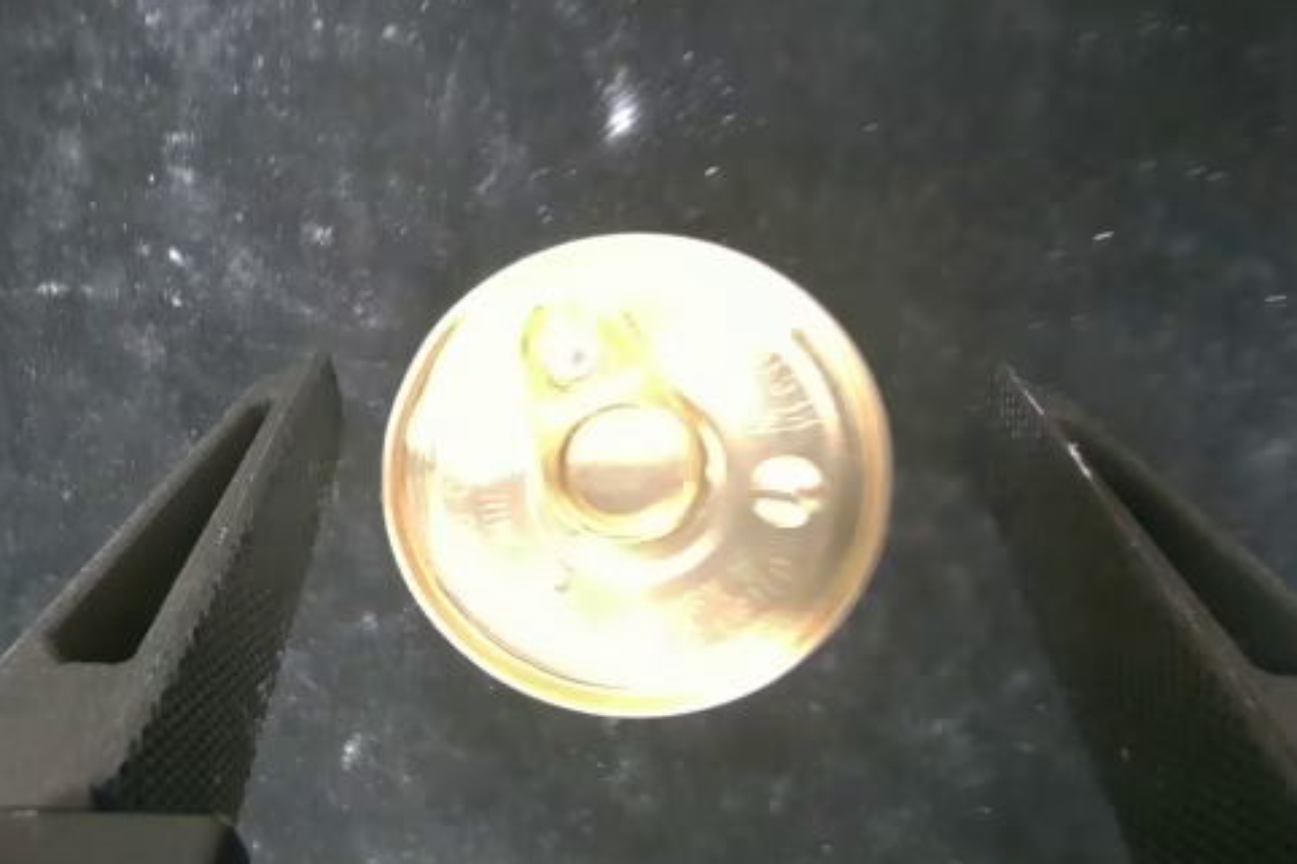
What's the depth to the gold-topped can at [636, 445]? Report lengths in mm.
110 mm
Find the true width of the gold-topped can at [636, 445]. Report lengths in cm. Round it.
7 cm
